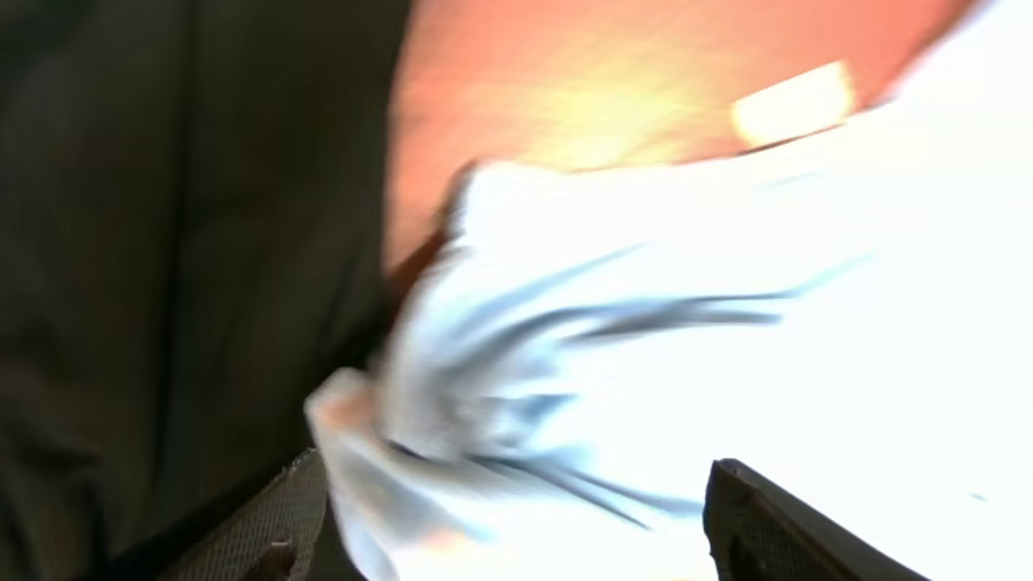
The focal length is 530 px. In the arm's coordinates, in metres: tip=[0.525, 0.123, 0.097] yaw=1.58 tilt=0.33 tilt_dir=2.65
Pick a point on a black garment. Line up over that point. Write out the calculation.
Black garment: at (196, 107)
Spot straight below the gripper: (474, 349)
Gap right in the picture ~ -0.080 m
Gap up in the picture ~ 0.077 m
Picture right, in the arm's axes = (cos(yaw), sin(yaw)) = (cos(1.58), sin(1.58)) = (-0.009, 1.000)
Picture up, in the arm's axes = (-sin(yaw), cos(yaw)) = (-1.000, -0.009)
Move = gap right * picture right + gap up * picture up = -0.080 * (-0.009, 1.000) + 0.077 * (-1.000, -0.009) = (-0.076, -0.081) m
Target = tip + move = (0.525, 0.123) + (-0.076, -0.081) = (0.449, 0.042) m
Length of the move = sqrt((-0.076)**2 + (-0.081)**2) = 0.111 m
Already lined up (within 0.02 m)? 0.111 >= 0.02, so no
